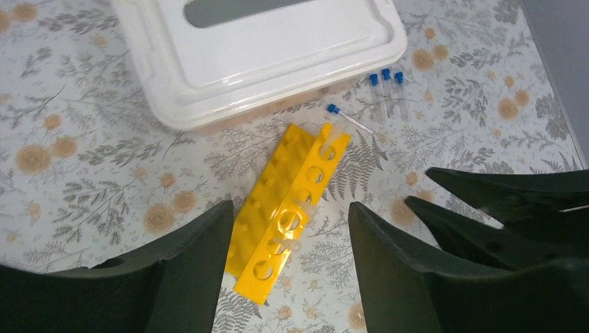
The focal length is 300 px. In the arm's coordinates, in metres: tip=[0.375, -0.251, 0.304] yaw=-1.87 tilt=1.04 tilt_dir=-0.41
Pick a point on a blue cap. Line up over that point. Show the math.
Blue cap: at (399, 78)
Spot straight below the gripper: (257, 214)
Error right in the image ≈ 0.229 m
Error up in the image ≈ 0.224 m
Image right, in the arm's axes = (cos(yaw), sin(yaw)) = (cos(-1.87), sin(-1.87)) = (-0.295, -0.956)
Image up, in the arm's axes = (-sin(yaw), cos(yaw)) = (0.956, -0.295)
Move = error right * image right + error up * image up = 0.229 * (-0.295, -0.956) + 0.224 * (0.956, -0.295) = (0.147, -0.285) m
Goal = tip + move = (0.375, -0.251) + (0.147, -0.285) = (0.522, -0.536) m
Length of the move = sqrt(0.147^2 + (-0.285)^2) = 0.321 m
Lined up to begin with (within 0.02 m)? 0.321 >= 0.02, so no
